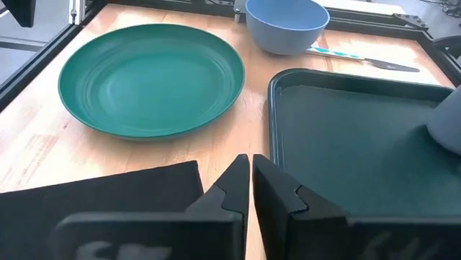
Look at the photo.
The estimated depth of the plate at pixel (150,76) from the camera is 0.367 m.
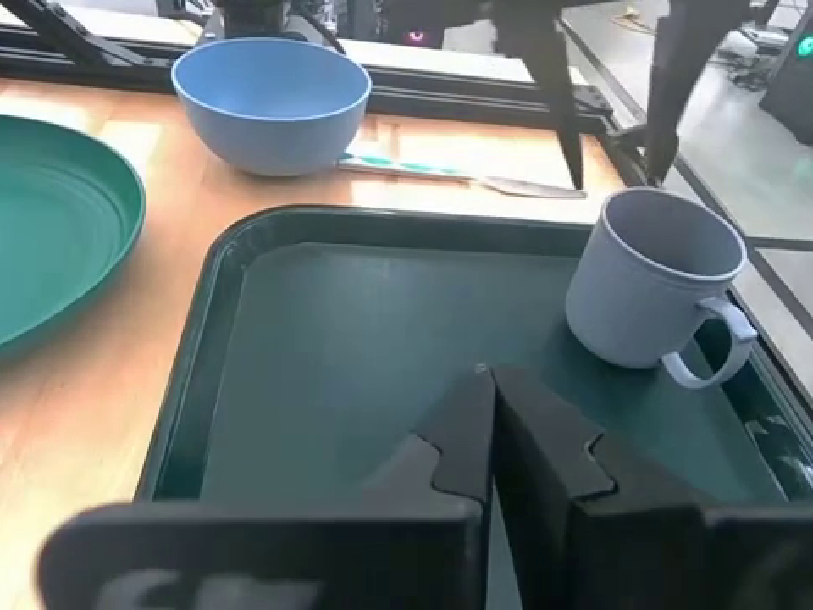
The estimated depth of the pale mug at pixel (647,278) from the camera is 0.308 m.
